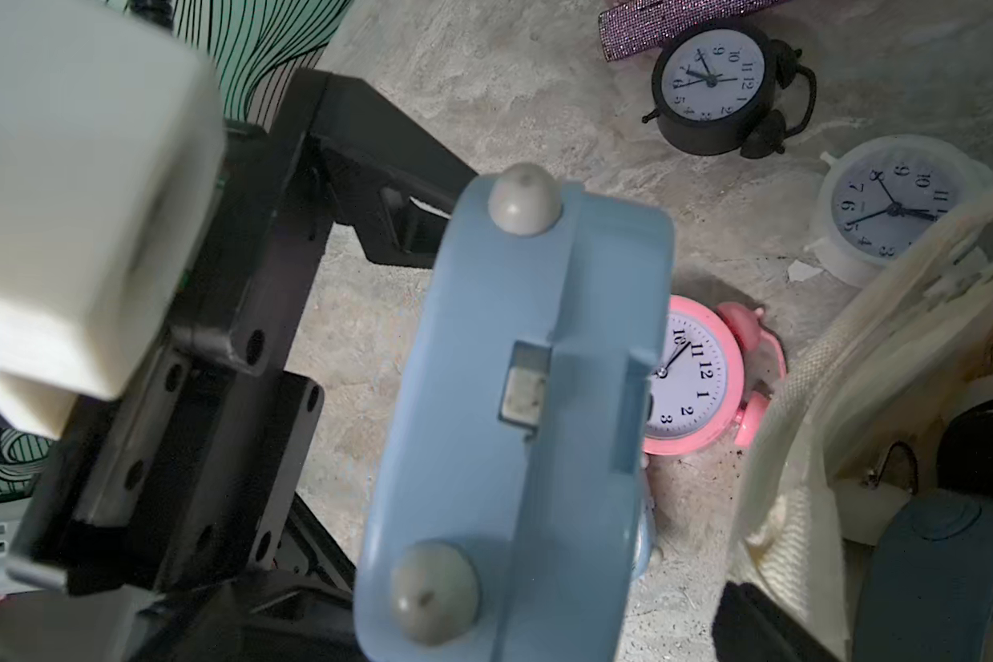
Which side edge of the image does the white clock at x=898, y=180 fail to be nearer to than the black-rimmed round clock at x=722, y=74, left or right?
left
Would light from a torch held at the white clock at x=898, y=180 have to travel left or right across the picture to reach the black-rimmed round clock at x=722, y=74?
left
